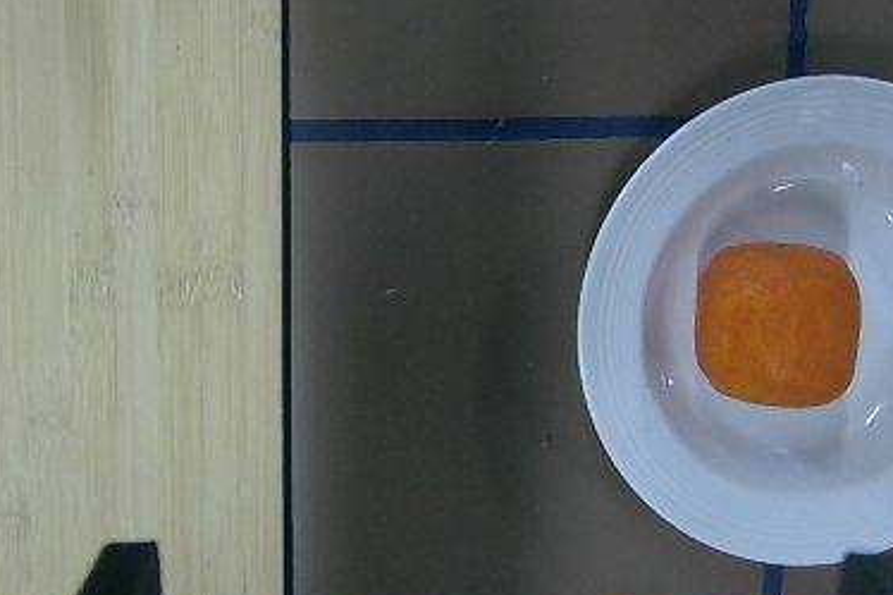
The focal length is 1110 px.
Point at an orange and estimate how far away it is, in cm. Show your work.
Position in the image: (779, 304)
Edge pixels: (695, 319), (857, 329)
Size in the image = sqrt((857 - 695)**2 + (329 - 319)**2) = 162 px
Physical size ~ 6.6 cm
Depth = focal length * physical size / size in the image = 1110 * 6.6 / 162 = 45.2 cm
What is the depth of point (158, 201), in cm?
48.7
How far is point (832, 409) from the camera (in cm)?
52.1
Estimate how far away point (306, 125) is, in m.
0.50
